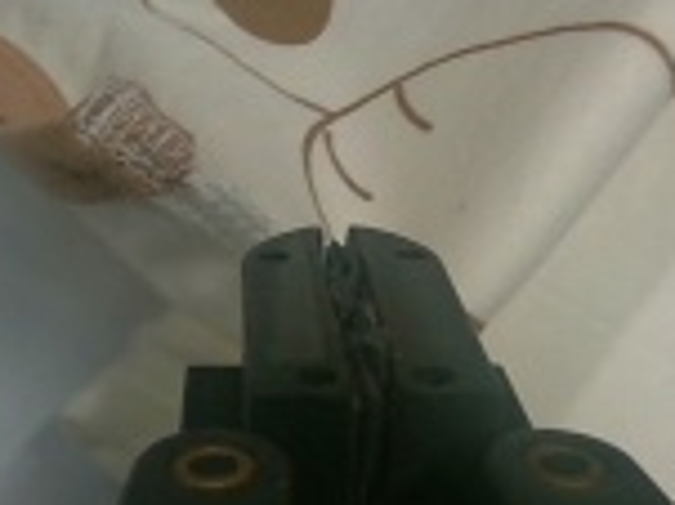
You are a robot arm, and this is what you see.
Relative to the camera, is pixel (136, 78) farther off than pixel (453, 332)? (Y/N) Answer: Y
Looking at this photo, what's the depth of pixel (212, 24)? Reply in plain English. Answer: The scene depth at pixel (212, 24) is 17.8 cm.
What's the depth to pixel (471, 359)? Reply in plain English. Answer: In this image, the depth of pixel (471, 359) is roughly 8.7 cm.
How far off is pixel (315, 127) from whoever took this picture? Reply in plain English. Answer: From the viewpoint of this photo, pixel (315, 127) is 16.7 cm away.
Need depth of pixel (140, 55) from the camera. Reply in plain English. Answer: Pixel (140, 55) sits 16.8 cm from the camera.
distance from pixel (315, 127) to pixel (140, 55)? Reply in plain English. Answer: The vector from pixel (315, 127) to pixel (140, 55) has a length of 3.3 cm.
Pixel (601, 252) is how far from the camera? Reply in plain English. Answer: Pixel (601, 252) has a depth from the camera of 16.7 cm.
